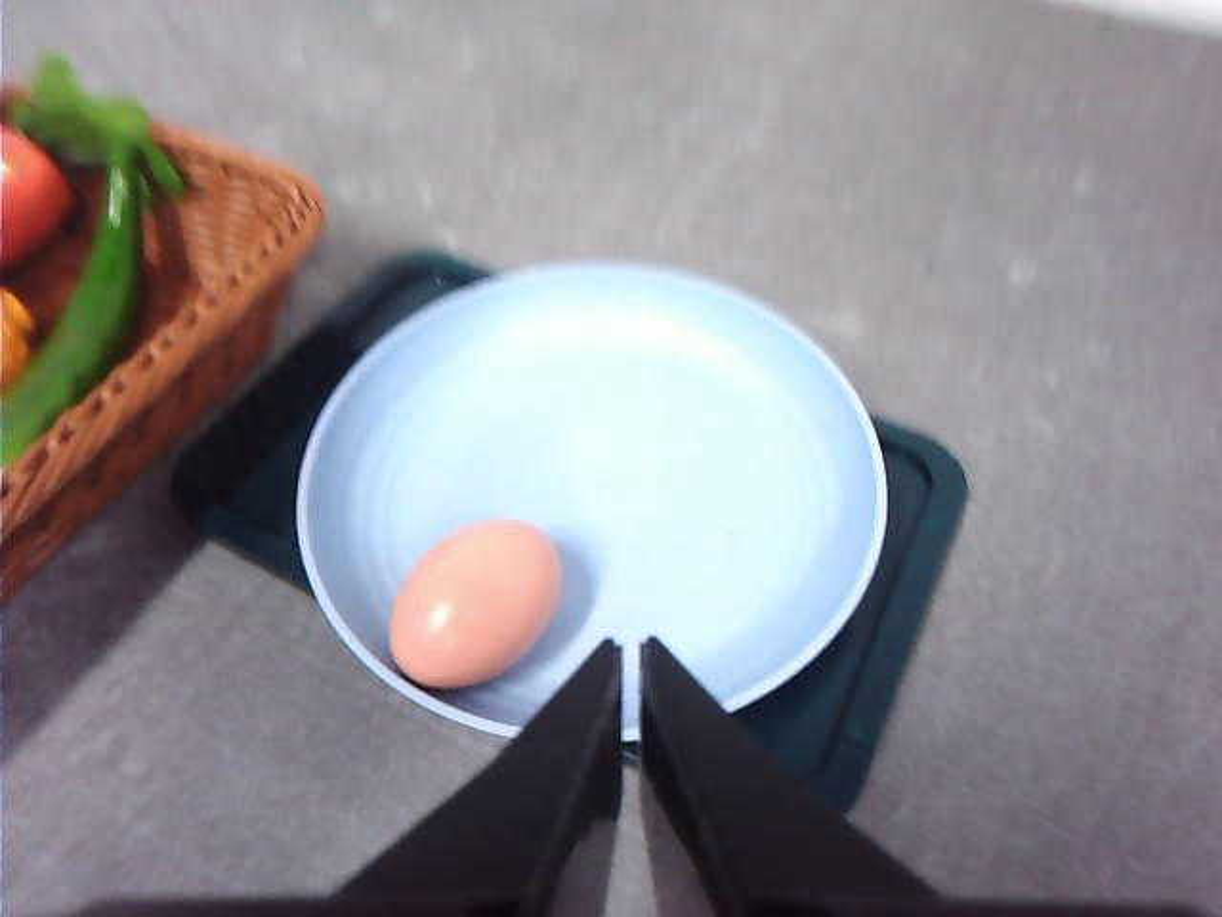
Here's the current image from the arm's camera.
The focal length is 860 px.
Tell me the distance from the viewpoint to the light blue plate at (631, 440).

Approx. 33.2 centimeters.

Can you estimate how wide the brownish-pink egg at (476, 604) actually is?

Approx. 5.9 centimeters.

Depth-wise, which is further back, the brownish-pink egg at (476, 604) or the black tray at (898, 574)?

The black tray.

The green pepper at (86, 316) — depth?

Approx. 33.0 centimeters.

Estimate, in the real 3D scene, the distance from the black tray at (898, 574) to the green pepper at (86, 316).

Approx. 31.5 centimeters.

